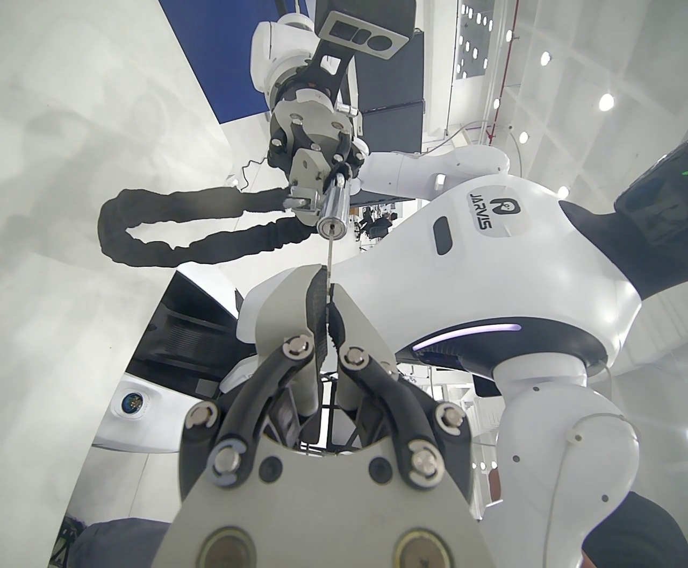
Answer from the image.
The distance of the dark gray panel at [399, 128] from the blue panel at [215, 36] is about 3533mm.
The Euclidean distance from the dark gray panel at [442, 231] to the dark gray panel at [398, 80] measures 3761mm.
